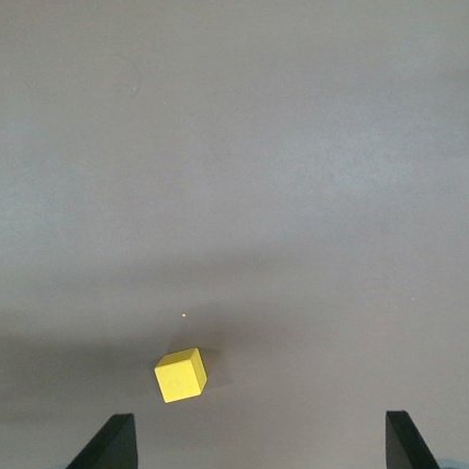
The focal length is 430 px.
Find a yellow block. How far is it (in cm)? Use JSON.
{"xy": [180, 372], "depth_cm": 53.1}
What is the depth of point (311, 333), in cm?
57.7
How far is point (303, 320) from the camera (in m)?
0.574
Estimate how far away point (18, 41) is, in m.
0.526
